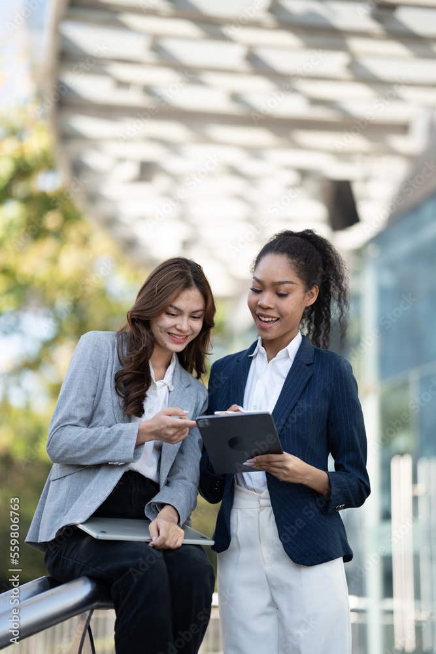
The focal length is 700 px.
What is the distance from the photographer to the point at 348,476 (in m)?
2.32

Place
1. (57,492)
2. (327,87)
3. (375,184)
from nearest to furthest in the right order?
(57,492) → (327,87) → (375,184)

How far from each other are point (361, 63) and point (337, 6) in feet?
2.32

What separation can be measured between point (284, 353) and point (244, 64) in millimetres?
3983

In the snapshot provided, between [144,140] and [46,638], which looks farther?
[144,140]

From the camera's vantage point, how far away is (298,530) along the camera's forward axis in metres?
2.29

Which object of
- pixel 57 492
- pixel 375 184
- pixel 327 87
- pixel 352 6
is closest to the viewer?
pixel 57 492

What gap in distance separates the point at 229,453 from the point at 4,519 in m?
12.0

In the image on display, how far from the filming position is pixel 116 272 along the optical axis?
14.6 meters

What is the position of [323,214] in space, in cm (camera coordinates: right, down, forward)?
(136, -145, 902)

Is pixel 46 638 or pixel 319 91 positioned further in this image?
pixel 319 91

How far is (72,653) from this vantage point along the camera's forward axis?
225 centimetres

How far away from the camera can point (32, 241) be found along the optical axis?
12.8 meters

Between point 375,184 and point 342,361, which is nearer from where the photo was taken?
point 342,361

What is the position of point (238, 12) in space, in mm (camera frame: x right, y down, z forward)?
(151, -2338, 5203)

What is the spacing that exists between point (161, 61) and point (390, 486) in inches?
188

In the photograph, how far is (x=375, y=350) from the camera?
26.1ft

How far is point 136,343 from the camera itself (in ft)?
8.14

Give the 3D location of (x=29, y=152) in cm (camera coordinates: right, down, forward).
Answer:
(-338, -314, 1255)

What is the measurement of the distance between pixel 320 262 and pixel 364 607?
596 cm

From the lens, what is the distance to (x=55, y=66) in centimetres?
583

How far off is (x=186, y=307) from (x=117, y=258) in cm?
1173

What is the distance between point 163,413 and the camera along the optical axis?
7.32 feet
